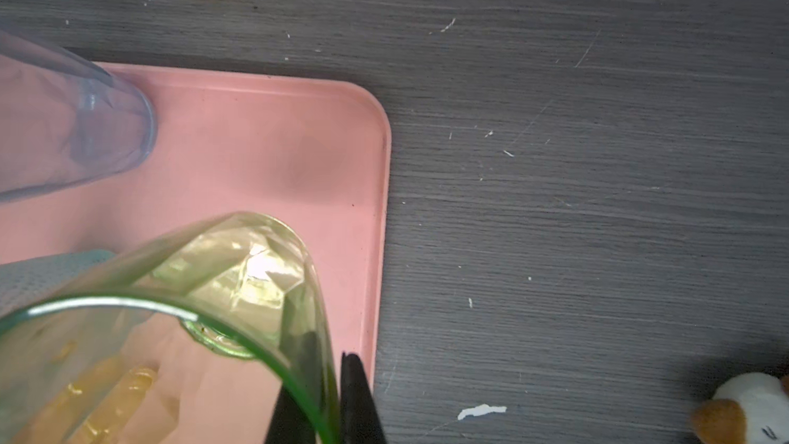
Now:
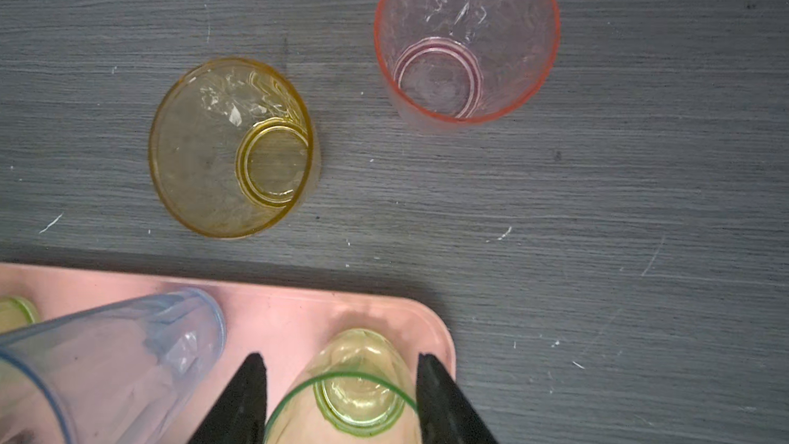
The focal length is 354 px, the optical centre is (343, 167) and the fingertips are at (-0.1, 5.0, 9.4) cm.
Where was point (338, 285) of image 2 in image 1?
[275, 72]
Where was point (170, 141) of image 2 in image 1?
out of view
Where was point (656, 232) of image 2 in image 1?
[593, 24]
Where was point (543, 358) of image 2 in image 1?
[476, 147]
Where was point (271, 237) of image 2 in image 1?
[205, 28]
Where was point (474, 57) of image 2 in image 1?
out of view
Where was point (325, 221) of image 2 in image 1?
[263, 11]
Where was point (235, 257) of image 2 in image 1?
[165, 49]
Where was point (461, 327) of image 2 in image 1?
[399, 120]
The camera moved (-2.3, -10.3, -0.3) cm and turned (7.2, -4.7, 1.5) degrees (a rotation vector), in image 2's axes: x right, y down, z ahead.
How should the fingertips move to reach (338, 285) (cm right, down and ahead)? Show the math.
Same point in image 1: (275, 72)
Lens distortion: small, but non-square pixels can throw off triangulation
Depth ≈ 25.1 cm
Right of the camera ≈ -0.3 cm
Down from the camera ≈ 7.8 cm
From the fingertips = (right, down, depth) - fingertips = (-0.3, 7.8, 25.1) - (-0.1, 5.0, 9.4) = (-0.2, 2.8, 15.7) cm
Between the fingers? no
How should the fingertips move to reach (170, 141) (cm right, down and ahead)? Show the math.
Same point in image 1: out of view, so can't triangulate
Depth ≈ 18.5 cm
Right of the camera = (x - centre x) × depth / focal length = (170 - 343) × 18.5 / 354 = -9.0 cm
Down from the camera = (y - centre y) × depth / focal length = (141 - 167) × 18.5 / 354 = -1.4 cm
From the fingertips = (right, down, depth) - fingertips = (-9.0, -1.4, 18.5) - (-0.1, 5.0, 9.4) = (-8.9, -6.4, 9.1) cm
Between the fingers? no
